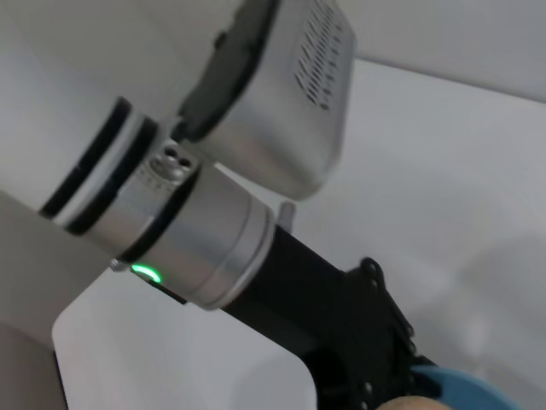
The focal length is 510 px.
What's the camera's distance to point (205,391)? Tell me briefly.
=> Approximately 533 millimeters.
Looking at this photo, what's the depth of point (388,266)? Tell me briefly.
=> About 508 millimeters.
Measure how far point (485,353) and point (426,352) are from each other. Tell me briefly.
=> Best guess: 47 millimeters.
